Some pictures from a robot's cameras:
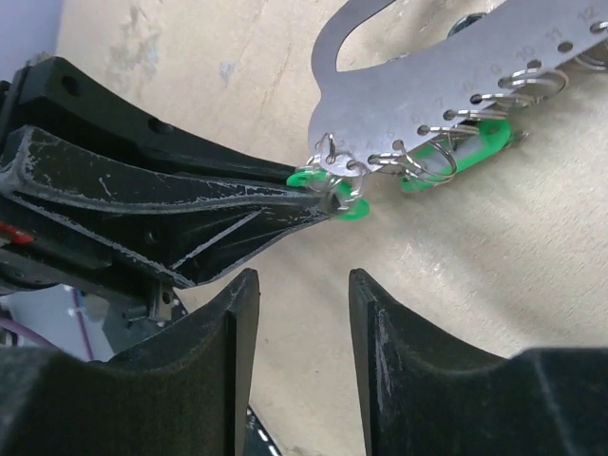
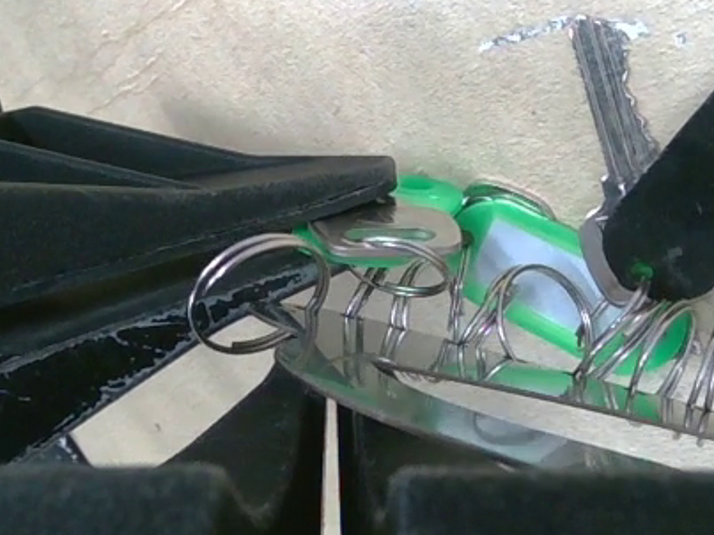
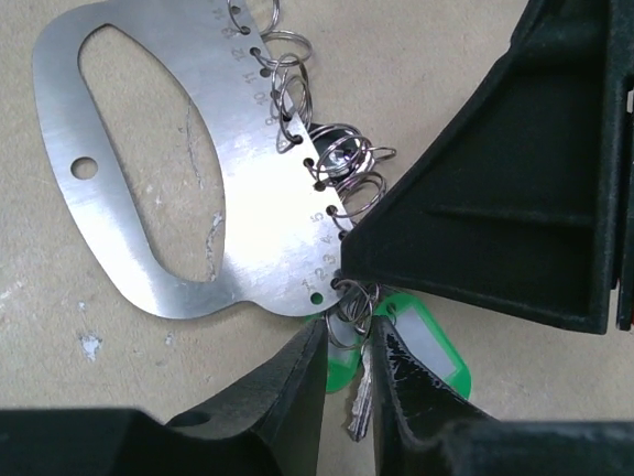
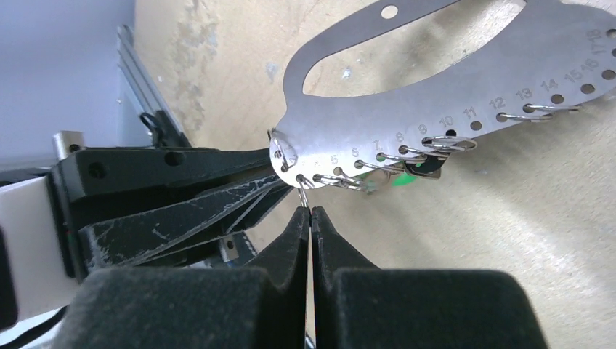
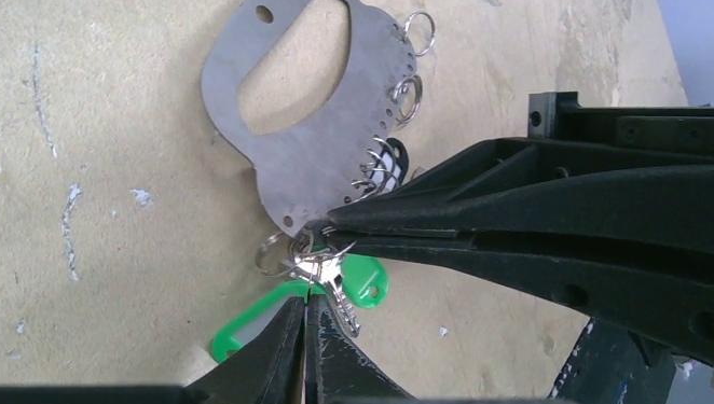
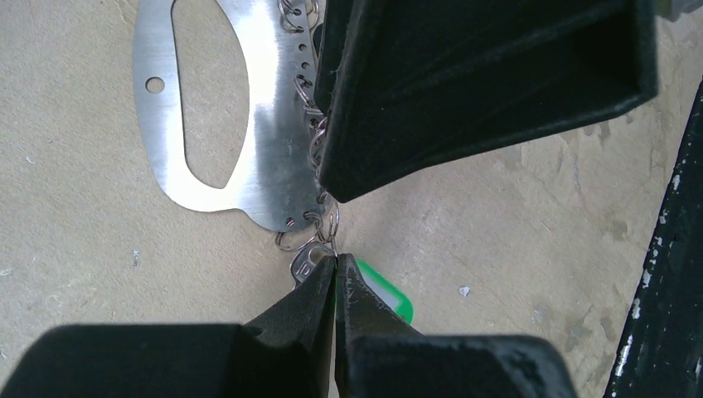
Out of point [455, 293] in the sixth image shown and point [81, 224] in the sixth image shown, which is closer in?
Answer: Point [81, 224] in the sixth image shown
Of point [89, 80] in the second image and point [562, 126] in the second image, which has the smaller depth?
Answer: Point [562, 126] in the second image
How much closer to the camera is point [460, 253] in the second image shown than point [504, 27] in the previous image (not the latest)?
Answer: 17.1 centimetres
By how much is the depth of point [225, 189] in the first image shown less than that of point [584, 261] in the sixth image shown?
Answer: 3.6 centimetres
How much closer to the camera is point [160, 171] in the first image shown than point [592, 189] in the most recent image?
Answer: 4.5 centimetres
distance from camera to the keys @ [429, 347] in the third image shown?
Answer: 16.5 centimetres
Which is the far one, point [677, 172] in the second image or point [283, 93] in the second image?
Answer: Point [283, 93] in the second image
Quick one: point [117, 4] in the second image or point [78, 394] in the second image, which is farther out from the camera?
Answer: Point [117, 4] in the second image
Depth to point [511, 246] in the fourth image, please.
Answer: 16.1 centimetres
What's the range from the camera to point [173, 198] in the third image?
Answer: 17.0 centimetres
